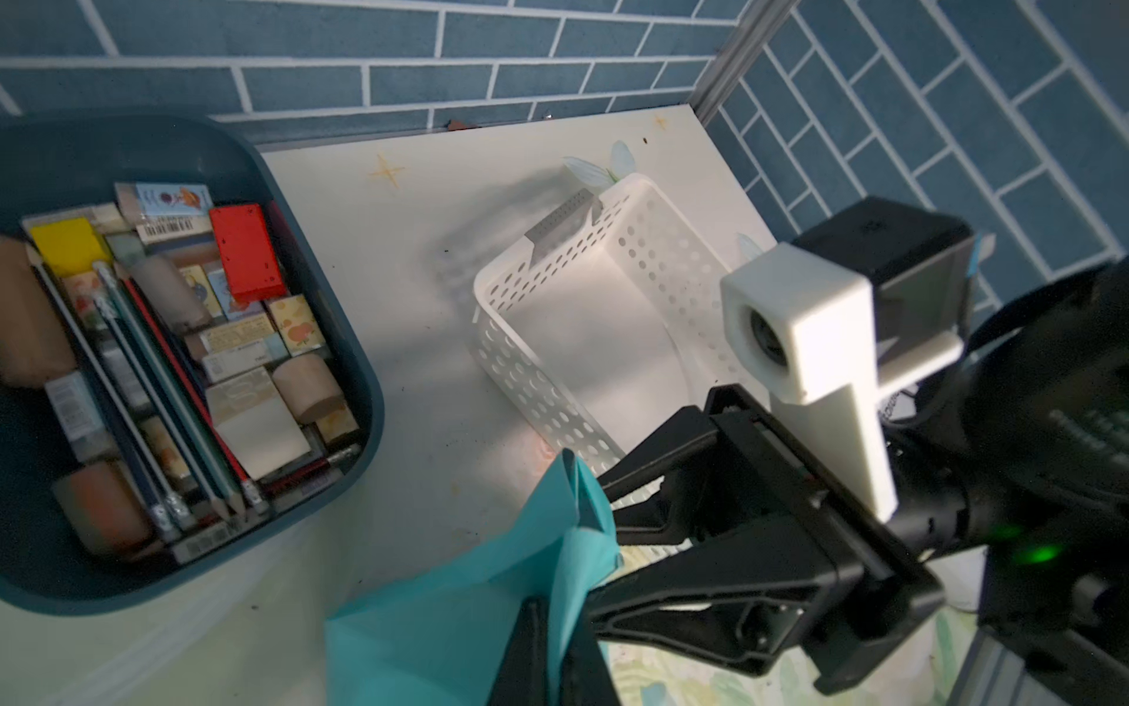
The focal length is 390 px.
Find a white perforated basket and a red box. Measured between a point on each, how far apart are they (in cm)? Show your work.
White perforated basket: pixel (597, 344), depth: about 37.6 cm
Red box: pixel (249, 258), depth: about 25.5 cm
Gap across the image: about 24.2 cm
Depth gap = 37.6 - 25.5 = 12.1 cm
Total distance = sqrt(gap across the image^2 + depth gap^2) = sqrt(24.2^2 + 12.1^2) = 27.1 cm
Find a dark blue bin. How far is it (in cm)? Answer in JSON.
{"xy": [178, 150], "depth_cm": 24.8}
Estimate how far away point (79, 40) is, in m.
0.232
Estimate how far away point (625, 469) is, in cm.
16.1
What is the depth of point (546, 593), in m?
0.089
